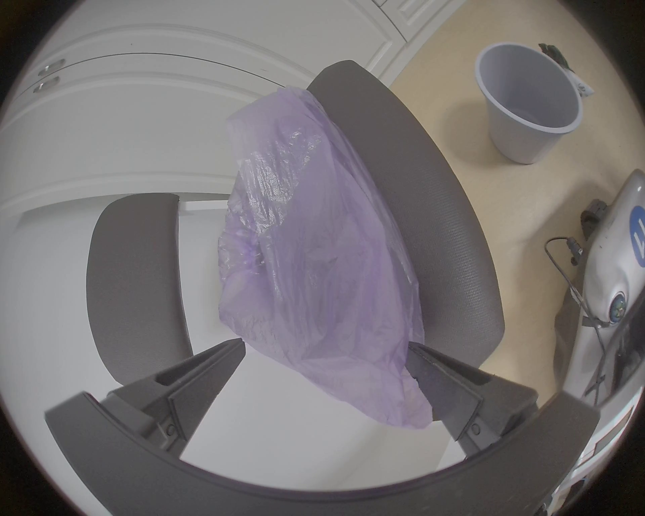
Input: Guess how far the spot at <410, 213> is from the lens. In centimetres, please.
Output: 12.1 cm
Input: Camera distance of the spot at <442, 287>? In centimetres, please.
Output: 10.7 cm
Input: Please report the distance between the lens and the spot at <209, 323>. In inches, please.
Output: 19.0 in
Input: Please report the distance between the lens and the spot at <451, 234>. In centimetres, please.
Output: 10.4 cm
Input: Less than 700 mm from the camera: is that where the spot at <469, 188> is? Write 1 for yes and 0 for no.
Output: 1
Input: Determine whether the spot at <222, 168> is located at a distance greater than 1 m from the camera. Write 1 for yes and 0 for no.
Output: 0
